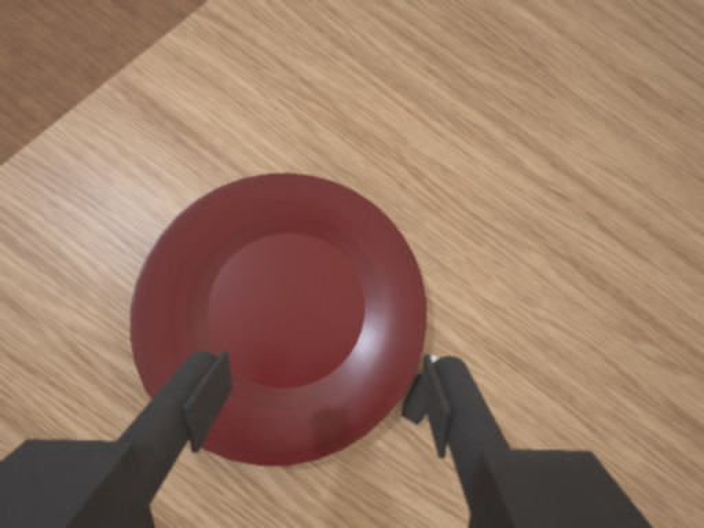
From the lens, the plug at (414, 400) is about 20.1 centimeters away.
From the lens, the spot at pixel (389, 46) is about 27.7 centimeters away.
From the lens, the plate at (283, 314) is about 20.9 centimeters away.
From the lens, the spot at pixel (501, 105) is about 28.1 centimeters away.
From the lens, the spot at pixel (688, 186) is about 29.1 centimeters away.
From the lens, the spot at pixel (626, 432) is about 22.9 centimeters away.
